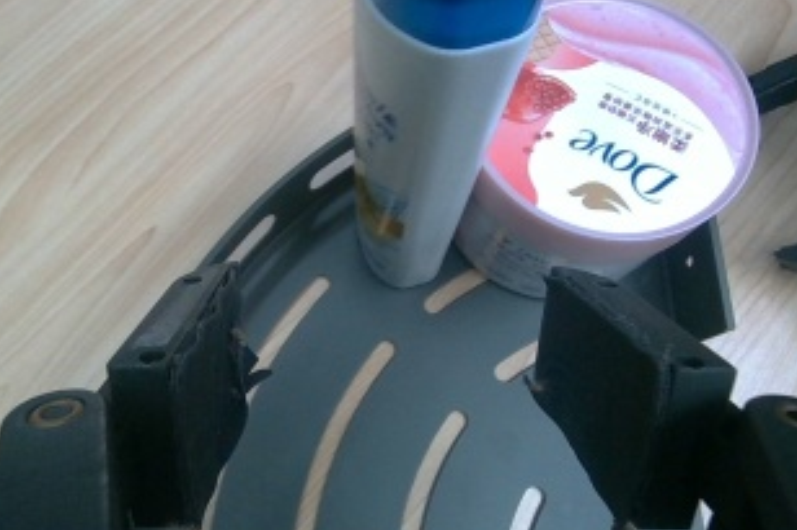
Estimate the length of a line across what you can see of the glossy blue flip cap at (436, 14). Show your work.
Actual size ≈ 2.7 cm
Edges: (384, 14), (534, 14)
Size in the image = 534 − 384 = 150 px
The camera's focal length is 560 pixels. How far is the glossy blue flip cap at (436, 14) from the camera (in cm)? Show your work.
Depth = focal length × actual size / size in the image = 560 × 2.7 / 150 = 10.1 cm
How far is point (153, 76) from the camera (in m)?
0.284
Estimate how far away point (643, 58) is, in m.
0.191
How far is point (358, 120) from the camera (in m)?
0.156
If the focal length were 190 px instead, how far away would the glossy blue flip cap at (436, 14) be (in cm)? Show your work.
Depth = focal length × actual size / size in the image = 190 × 2.7 / 150 = 3.4 cm
